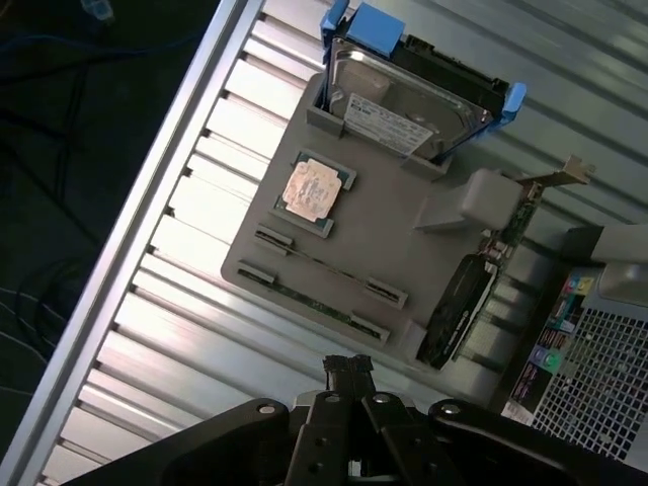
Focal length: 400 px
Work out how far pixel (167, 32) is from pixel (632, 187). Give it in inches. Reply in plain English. The distance separating pixel (167, 32) and pixel (632, 187) is roughly 48.3in.
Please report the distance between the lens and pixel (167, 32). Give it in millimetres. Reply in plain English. Looking through the camera, pixel (167, 32) is about 1158mm away.
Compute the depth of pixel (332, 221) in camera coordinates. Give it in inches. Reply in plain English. The estimated depth of pixel (332, 221) from the camera is 13.8in.
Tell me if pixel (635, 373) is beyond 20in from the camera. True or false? False
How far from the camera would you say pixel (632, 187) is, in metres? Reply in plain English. Pixel (632, 187) sits 0.377m from the camera.
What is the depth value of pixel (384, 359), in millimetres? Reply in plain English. The camera sees pixel (384, 359) at a depth of 375mm.
